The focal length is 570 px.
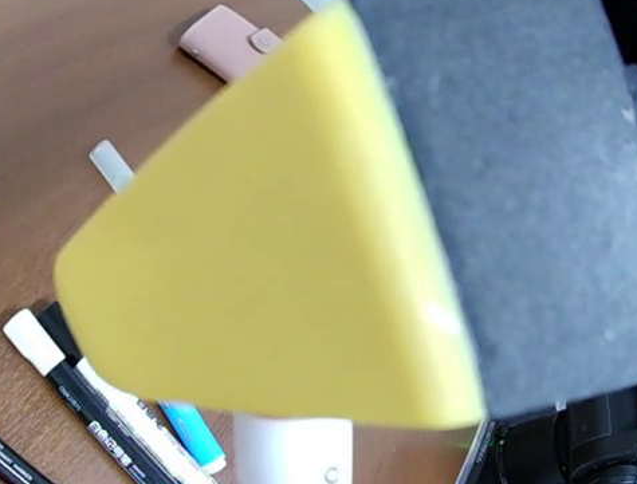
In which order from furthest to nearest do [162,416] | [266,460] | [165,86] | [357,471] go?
[165,86]
[357,471]
[162,416]
[266,460]

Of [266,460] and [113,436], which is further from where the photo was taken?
[113,436]

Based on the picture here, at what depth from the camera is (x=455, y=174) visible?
0.041m

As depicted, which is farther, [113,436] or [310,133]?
[113,436]

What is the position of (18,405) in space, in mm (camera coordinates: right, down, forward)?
(-142, 74, 231)

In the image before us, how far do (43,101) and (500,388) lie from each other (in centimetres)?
34.6

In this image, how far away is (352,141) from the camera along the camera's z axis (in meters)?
0.038

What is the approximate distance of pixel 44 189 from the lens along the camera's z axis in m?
0.293

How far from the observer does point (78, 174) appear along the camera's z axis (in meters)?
0.310

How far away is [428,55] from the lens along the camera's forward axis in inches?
1.56

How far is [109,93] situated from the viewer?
35.2 centimetres

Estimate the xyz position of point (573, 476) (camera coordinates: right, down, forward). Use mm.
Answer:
(170, 150, 321)

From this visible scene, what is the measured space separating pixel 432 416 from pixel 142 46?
40.7 centimetres

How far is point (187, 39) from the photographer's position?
40.6cm

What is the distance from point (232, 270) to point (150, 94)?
1.189ft

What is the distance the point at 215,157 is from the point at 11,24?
38.2cm

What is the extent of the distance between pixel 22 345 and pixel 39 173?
10.7cm

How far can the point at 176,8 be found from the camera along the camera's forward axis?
17.09 inches

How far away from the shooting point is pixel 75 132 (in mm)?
322

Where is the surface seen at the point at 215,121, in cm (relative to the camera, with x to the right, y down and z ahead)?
(-0.8, -0.9, 4.1)

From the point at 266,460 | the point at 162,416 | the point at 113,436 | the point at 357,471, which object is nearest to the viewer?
the point at 266,460

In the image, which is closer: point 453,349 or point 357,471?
point 453,349

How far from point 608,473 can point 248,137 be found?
351 mm
